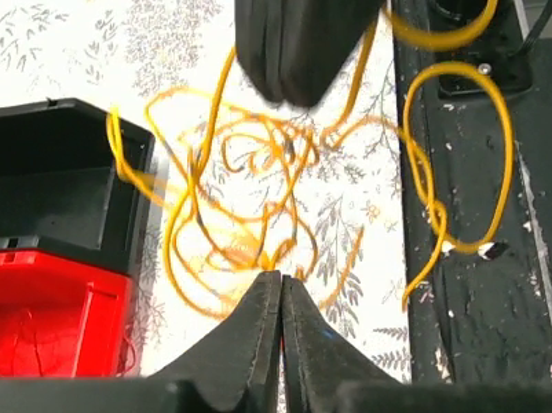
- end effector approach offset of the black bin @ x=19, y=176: 10 inches.
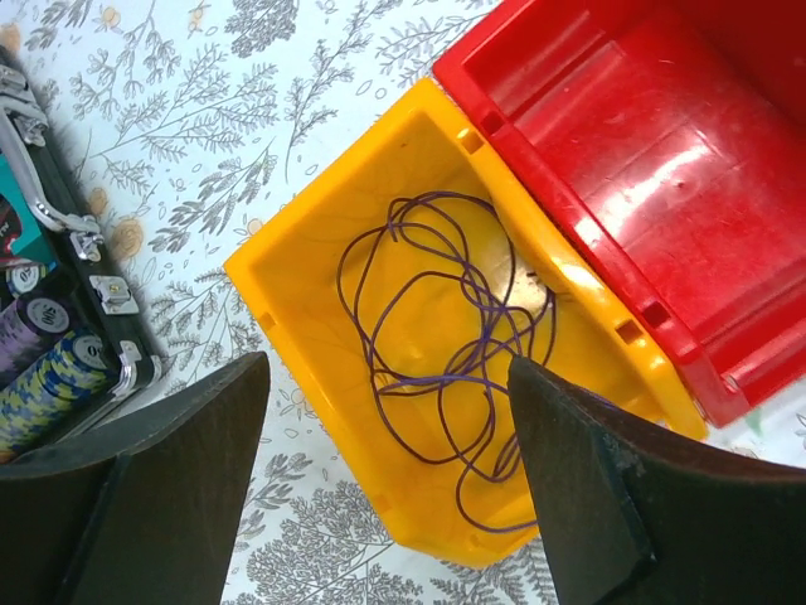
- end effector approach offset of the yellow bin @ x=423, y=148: 4 inches.
